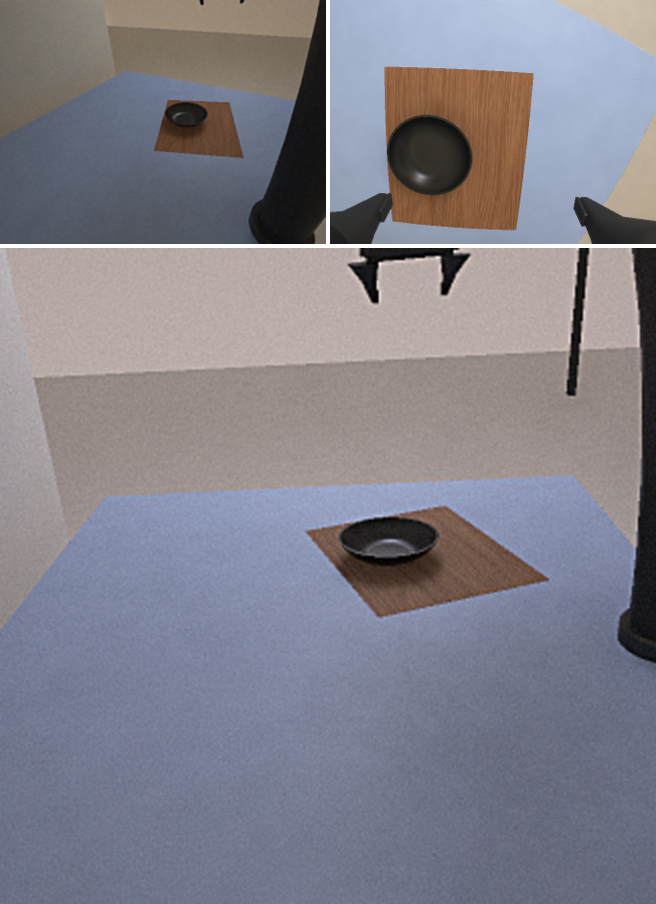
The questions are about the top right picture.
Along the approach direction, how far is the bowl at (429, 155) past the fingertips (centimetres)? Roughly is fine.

28

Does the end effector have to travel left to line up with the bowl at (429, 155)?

yes

